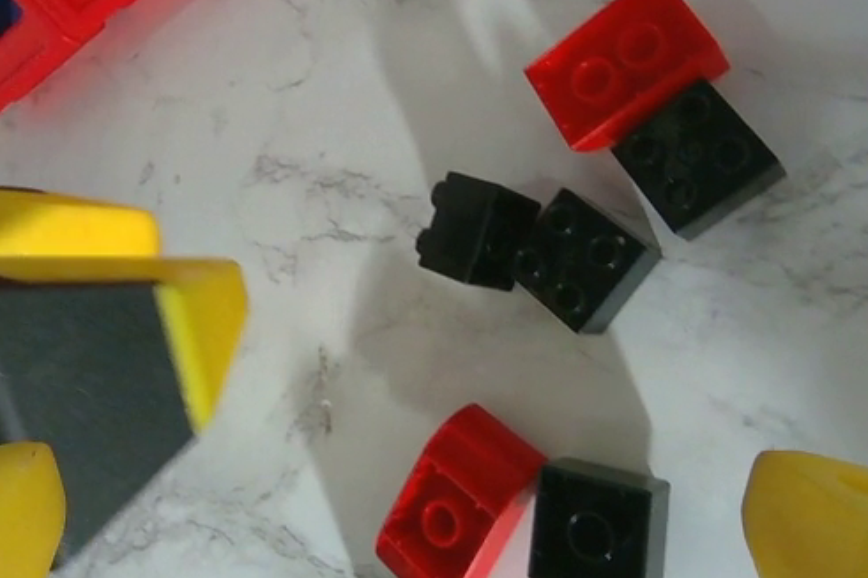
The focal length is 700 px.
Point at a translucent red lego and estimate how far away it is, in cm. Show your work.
Position in the image: (456, 511)
Endpoints: (405, 485), (506, 541)
Apparent span = sqrt((506 - 405)**2 + (541 - 485)**2) = 115 px
Physical span ~ 3.5 cm
Distance from the camera = focal length * physical span / apparent span = 700 * 3.5 / 115 = 21.3 cm
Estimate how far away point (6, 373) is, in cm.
11.9
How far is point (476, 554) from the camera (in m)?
0.202
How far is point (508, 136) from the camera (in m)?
0.242
